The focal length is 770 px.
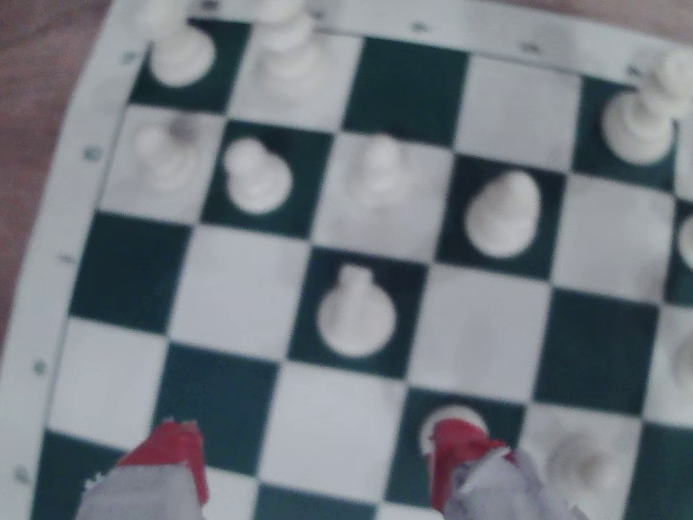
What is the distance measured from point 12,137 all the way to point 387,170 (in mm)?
142

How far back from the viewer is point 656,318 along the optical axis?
0.222m

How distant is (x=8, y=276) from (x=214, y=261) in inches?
3.01

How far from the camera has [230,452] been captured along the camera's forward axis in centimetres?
22.4

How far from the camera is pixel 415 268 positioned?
232mm

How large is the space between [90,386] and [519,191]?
0.476 feet

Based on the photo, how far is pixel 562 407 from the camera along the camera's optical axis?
0.719 feet

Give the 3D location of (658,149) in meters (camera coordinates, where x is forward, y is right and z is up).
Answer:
(0.226, 0.100, 0.037)

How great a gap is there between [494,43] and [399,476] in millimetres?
145

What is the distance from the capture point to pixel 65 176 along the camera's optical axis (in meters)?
0.248

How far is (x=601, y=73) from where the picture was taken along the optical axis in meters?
0.242

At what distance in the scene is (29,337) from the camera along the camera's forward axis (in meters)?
0.237

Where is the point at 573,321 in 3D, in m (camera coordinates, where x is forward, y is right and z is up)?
(0.225, 0.069, -0.018)

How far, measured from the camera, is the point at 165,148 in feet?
0.725

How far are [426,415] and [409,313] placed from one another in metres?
0.031

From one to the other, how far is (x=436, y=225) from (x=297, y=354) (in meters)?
0.058

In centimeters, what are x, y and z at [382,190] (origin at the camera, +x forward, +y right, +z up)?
(22.9, 1.1, 2.1)

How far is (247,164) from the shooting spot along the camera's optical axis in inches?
8.42
